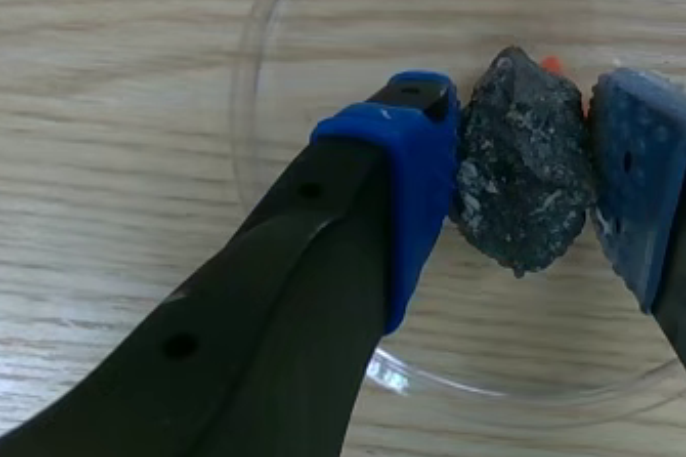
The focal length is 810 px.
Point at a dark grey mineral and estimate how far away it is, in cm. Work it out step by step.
Location: (523, 142)
Edge pixels: (519, 47), (530, 270)
Span in pixels = sqrt((530 - 519)^2 + (270 - 47)^2) = 223 px
Actual span: about 3.8 cm
Distance = focal length * actual span / span in pixels = 810 * 3.8 / 223 = 13.8 cm
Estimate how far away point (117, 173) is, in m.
0.133
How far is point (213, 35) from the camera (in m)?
0.130
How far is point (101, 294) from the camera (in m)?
0.136
